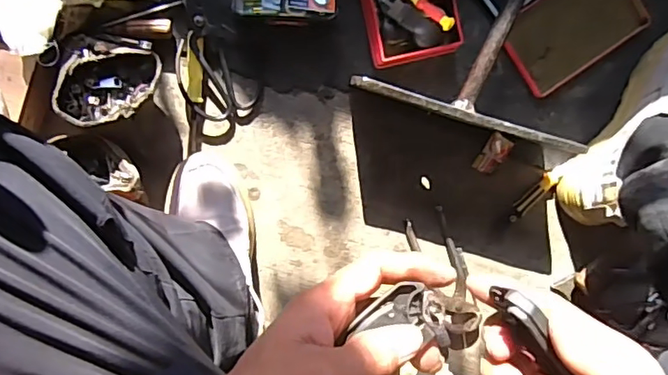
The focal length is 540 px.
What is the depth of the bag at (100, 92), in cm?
57.8
